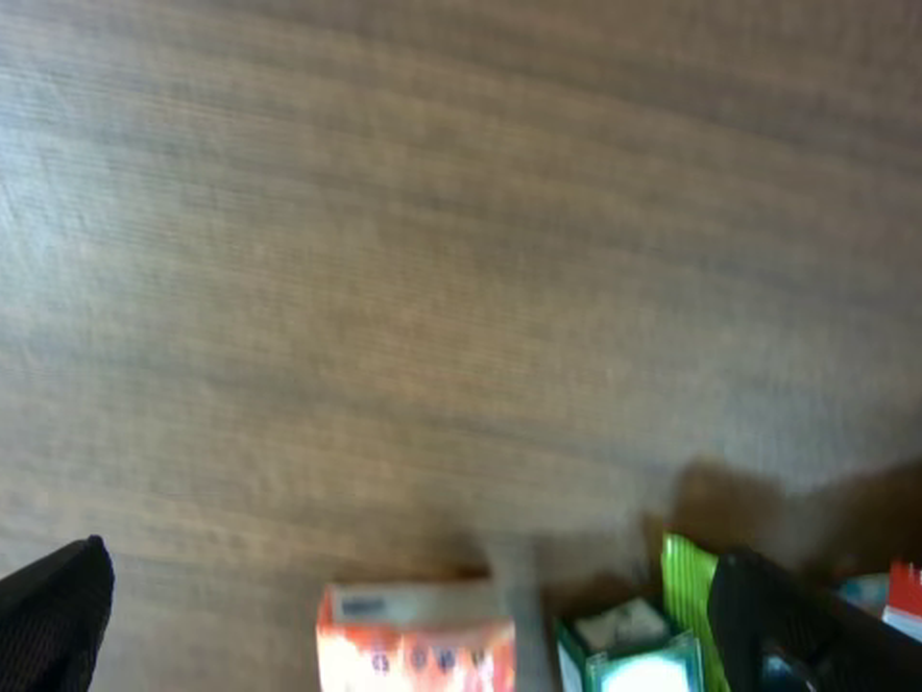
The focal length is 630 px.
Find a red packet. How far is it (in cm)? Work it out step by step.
Position in the image: (413, 637)
Edges: (317, 636), (513, 636)
Size in the image = 513 − 317 = 196 px
True size ≈ 5.1 cm
Depth = focal length × true size ÷ size in the image = 630 × 5.1 ÷ 196 = 16.4 cm
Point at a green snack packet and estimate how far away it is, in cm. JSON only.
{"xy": [688, 564], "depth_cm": 17.3}
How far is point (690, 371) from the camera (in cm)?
18.3
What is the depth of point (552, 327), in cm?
18.0
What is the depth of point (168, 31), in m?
0.165
